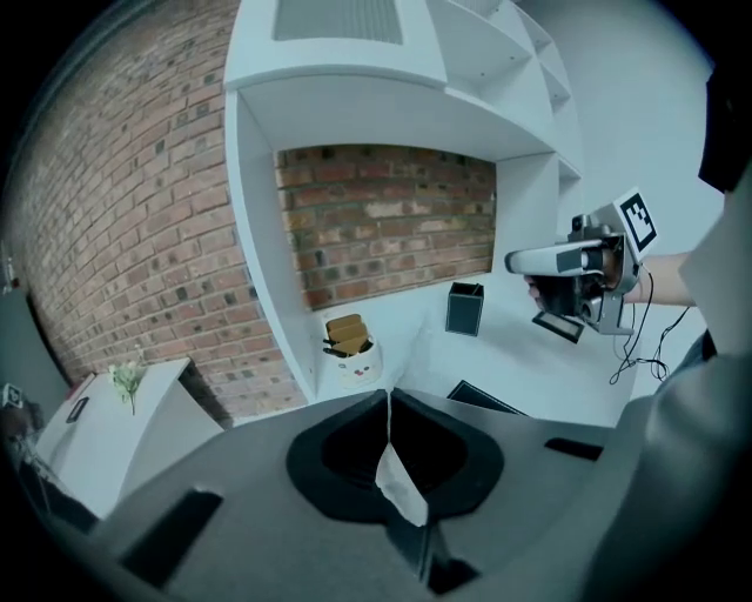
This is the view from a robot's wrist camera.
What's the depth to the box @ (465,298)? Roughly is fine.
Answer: 16 inches
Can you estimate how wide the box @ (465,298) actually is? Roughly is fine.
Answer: 3 inches
